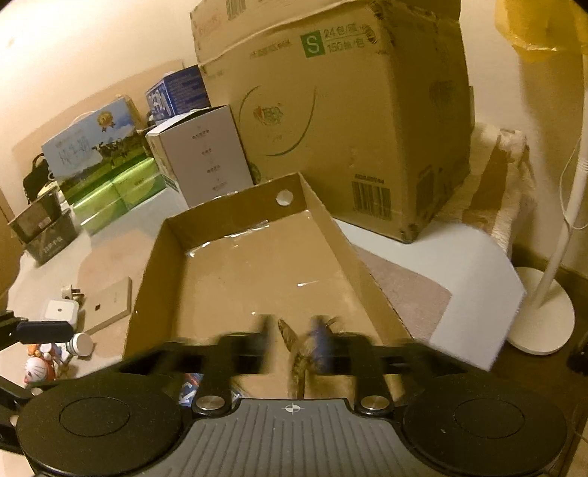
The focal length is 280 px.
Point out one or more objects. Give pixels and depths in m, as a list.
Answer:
- shallow cardboard tray (153, 259): 0.310 m
- strap (299, 353): 0.223 m

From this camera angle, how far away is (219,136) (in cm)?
44.7

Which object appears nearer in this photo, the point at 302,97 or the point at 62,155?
the point at 302,97

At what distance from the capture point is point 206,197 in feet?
1.548

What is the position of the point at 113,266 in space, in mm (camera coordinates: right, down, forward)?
(-339, 48, 447)

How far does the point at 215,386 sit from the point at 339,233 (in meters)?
0.216

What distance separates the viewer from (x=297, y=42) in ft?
0.842

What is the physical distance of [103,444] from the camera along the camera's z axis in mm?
33

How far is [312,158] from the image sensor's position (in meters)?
0.359

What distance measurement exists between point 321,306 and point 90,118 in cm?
74.7

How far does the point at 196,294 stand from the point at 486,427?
0.337 m

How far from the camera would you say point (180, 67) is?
5.283ft

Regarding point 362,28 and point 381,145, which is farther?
point 381,145

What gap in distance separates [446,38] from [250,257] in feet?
1.336

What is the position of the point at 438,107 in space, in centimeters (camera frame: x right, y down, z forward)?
(17.5, -16.3, 28.4)

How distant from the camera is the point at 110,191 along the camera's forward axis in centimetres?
61.2

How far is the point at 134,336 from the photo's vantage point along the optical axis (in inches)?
8.46
